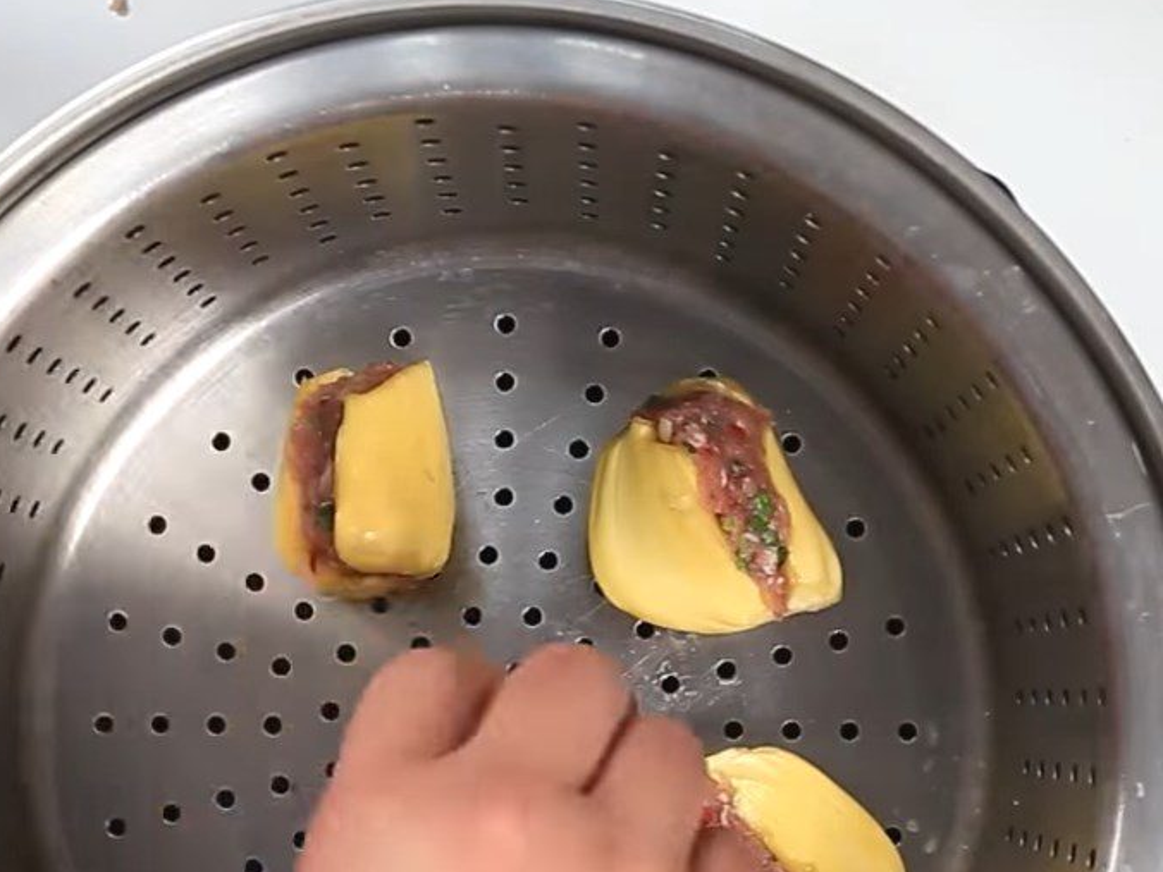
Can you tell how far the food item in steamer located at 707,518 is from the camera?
It's 58 centimetres away.
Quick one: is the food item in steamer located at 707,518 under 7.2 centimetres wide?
Yes.
